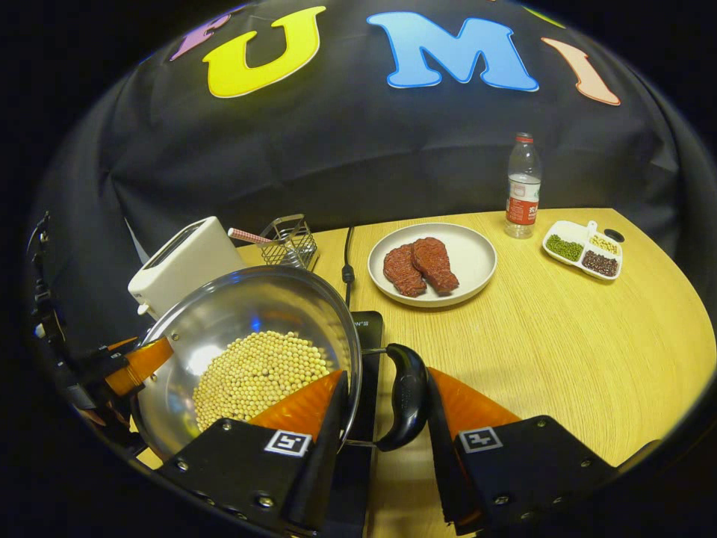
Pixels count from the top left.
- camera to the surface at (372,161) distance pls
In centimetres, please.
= 46.2
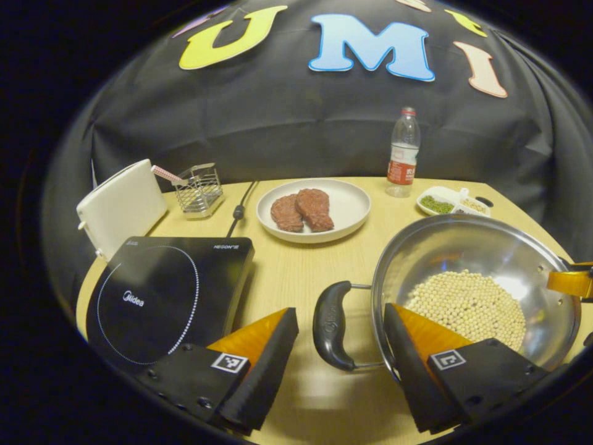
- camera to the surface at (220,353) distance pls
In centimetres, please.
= 7.4
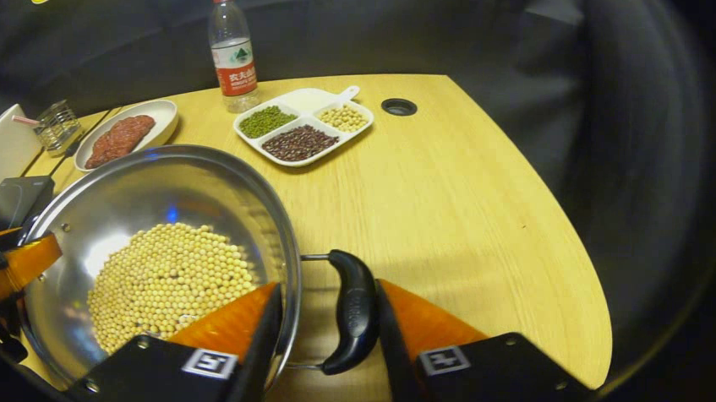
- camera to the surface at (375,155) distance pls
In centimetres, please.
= 30.8
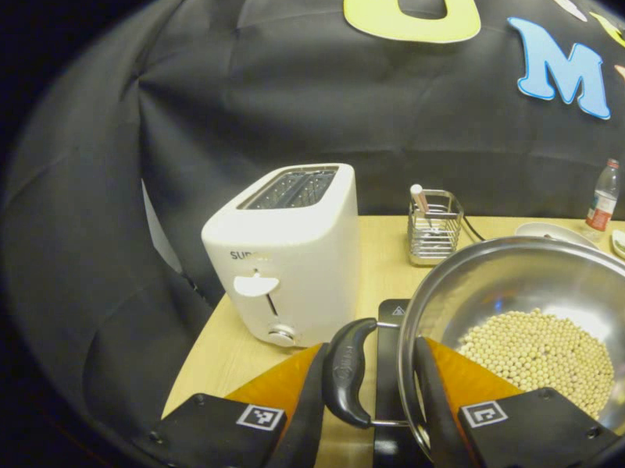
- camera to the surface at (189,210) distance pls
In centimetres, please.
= 61.4
